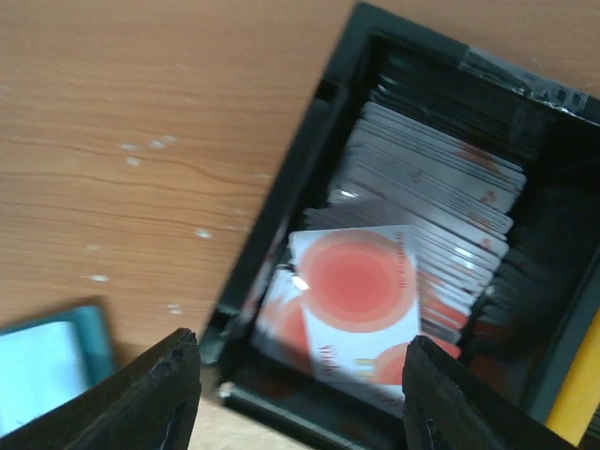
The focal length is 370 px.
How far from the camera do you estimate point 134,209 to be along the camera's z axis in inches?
8.33

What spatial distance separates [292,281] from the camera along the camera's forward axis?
0.588 feet

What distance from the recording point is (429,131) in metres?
0.18

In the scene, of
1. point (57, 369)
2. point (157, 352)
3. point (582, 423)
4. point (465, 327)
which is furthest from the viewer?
point (57, 369)

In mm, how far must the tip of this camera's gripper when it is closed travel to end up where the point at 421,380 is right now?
30

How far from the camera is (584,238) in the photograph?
0.432 feet

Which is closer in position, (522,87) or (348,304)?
(522,87)

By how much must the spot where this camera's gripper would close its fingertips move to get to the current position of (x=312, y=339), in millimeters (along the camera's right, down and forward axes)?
(5, 26, 88)

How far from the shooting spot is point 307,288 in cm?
17.7

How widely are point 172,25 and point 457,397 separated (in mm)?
231

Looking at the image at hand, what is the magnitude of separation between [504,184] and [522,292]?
0.06 m

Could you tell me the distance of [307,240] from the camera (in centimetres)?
17.3

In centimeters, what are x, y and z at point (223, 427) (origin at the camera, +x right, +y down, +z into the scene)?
(-4.3, 11.7, 20.7)

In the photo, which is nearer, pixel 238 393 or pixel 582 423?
pixel 582 423

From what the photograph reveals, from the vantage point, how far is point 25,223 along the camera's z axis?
0.21m

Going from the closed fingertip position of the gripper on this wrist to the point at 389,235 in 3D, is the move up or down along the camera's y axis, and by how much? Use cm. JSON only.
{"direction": "up", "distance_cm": 2.7}

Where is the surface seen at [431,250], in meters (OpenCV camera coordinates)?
(0.065, 0.013, 0.179)

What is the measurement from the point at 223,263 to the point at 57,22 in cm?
17.4

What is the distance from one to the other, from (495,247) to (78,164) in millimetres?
233

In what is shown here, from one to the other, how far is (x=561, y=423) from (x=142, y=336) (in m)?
0.20

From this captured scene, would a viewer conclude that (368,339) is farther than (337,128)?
Yes

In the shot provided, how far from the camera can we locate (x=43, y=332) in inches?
7.85

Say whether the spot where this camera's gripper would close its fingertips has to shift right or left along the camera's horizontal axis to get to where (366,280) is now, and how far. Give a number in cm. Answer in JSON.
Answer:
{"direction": "right", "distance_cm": 3.0}

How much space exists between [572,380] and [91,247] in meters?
0.23

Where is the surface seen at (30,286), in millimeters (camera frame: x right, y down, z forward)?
(-159, 37, 215)

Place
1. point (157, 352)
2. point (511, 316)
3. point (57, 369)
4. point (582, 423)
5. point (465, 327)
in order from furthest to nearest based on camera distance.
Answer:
point (57, 369), point (465, 327), point (511, 316), point (582, 423), point (157, 352)

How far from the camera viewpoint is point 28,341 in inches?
7.90
